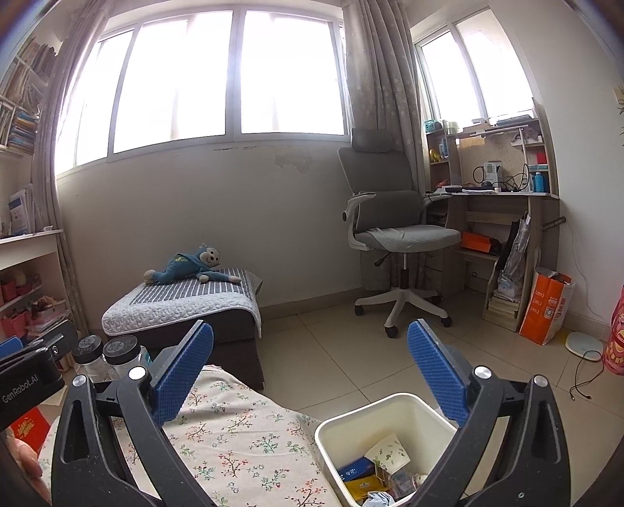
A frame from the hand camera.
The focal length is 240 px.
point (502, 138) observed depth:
106.3 centimeters.
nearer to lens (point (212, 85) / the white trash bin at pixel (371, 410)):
The white trash bin at pixel (371, 410).
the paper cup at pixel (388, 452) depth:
35.4 centimeters.
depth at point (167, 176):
108.9 centimeters.
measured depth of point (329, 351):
104.2 centimeters.
